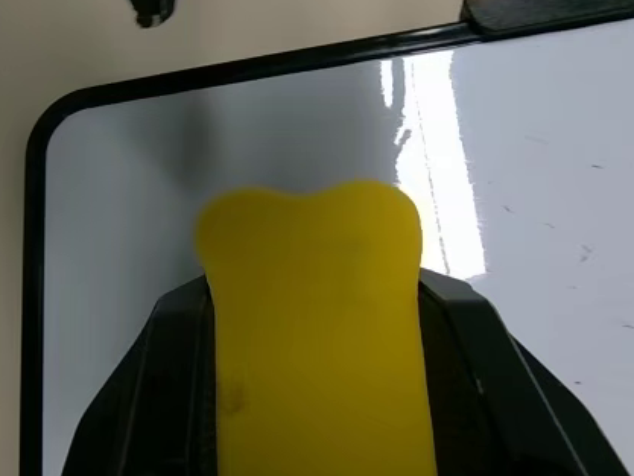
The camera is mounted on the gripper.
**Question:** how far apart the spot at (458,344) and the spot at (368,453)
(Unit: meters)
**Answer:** 0.018

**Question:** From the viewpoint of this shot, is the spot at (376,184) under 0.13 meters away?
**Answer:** Yes.

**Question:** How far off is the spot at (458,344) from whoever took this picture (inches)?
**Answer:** 3.0

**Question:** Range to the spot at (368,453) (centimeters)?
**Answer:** 7.7

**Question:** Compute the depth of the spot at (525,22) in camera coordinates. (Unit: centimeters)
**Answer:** 11.5

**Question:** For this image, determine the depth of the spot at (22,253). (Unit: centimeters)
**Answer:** 11.7

